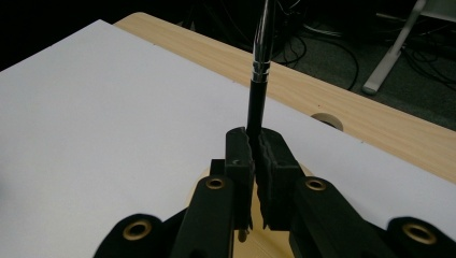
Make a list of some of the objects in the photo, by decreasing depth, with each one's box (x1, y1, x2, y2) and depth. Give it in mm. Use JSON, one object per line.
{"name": "black cable", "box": [412, 31, 439, 63], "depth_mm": 1486}
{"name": "white metal furniture leg", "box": [362, 0, 427, 95], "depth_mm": 1337}
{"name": "black cable", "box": [401, 48, 456, 90], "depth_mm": 1277}

